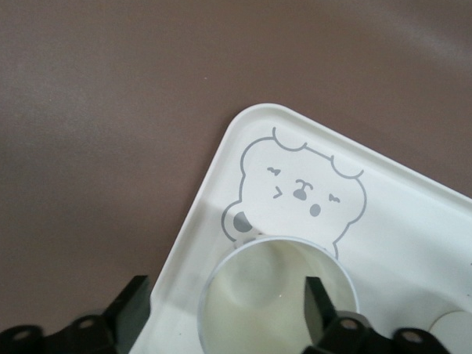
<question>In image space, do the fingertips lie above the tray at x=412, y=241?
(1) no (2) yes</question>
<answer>(1)</answer>
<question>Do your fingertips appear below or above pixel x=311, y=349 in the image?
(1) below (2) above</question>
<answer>(2)</answer>
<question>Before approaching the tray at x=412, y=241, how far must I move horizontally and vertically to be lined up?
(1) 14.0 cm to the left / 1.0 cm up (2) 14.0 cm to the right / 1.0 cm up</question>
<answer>(2)</answer>
